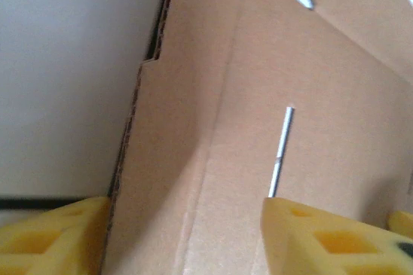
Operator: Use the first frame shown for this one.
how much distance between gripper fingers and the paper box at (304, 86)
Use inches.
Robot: 4.0 in.
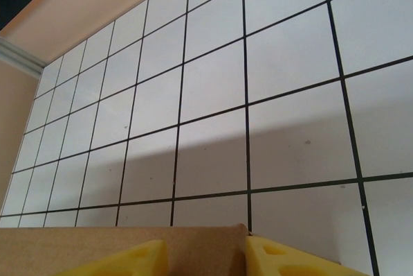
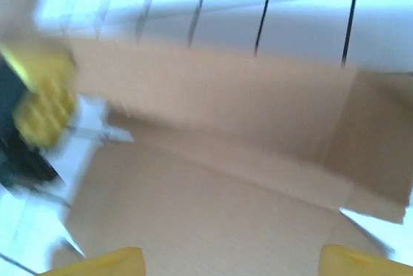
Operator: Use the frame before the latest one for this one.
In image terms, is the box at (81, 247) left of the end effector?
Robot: Yes.
